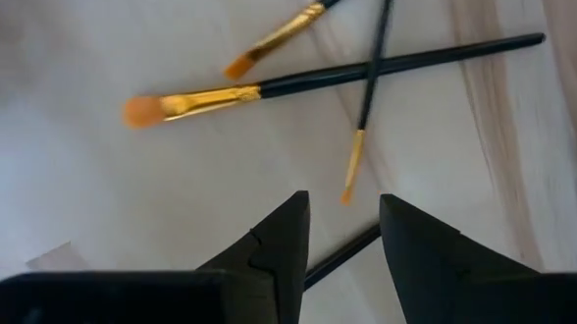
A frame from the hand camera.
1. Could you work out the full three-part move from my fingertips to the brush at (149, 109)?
3.3 inches to the left, 1.0 inches up, 1.5 inches forward.
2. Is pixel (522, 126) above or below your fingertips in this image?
Above.
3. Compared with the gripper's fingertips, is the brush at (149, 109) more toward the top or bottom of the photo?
Top.
